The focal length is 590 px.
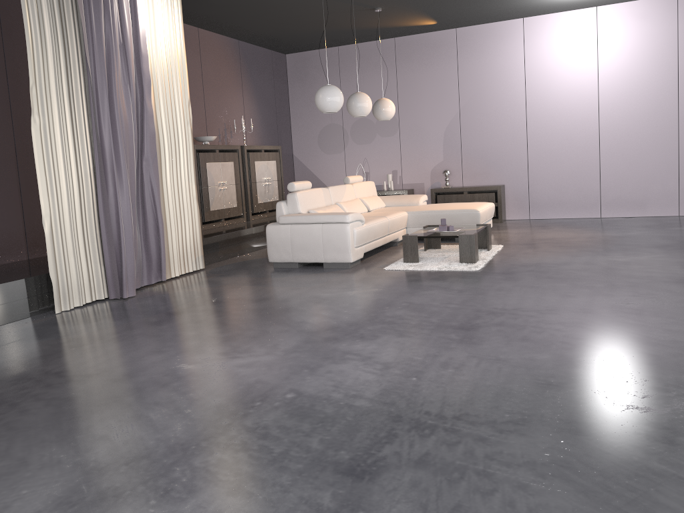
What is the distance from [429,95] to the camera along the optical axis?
9.44 metres

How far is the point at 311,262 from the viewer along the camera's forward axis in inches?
245

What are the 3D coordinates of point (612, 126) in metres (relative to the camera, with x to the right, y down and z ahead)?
(3.87, -1.44, 8.44)

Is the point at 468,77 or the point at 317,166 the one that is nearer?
the point at 468,77

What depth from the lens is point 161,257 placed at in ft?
17.6

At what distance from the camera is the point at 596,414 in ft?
7.28

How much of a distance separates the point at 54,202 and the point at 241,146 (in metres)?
4.04

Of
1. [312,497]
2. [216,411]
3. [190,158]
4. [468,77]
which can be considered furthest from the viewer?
[468,77]

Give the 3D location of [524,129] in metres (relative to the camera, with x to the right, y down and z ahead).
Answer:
(2.75, -1.48, 8.93)

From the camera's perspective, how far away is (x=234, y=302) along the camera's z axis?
4561mm

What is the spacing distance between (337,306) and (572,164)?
231 inches

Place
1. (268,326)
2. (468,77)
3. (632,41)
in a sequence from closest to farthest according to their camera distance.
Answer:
(268,326) < (632,41) < (468,77)

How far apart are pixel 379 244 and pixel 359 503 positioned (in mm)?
4708

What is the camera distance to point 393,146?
9.77m

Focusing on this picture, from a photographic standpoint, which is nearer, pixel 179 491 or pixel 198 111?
pixel 179 491

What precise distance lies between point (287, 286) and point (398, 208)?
2.90 meters

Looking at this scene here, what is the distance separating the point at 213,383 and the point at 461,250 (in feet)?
10.7

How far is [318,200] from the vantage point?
6535mm

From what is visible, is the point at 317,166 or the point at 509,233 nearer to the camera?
the point at 509,233

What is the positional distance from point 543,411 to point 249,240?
5436 mm

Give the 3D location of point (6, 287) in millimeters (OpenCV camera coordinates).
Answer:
(-2456, 441, 4328)

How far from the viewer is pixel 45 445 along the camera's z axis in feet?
7.41

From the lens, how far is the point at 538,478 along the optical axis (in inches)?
71.1
